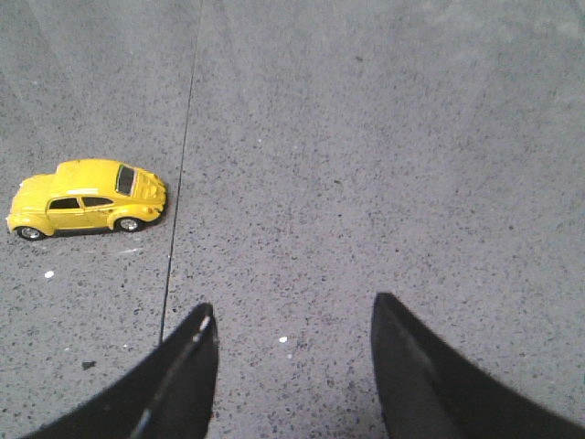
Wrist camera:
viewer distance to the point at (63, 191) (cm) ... 30.3
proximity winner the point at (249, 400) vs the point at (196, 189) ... point at (249, 400)
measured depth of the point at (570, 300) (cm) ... 28.0
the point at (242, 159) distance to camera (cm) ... 36.9
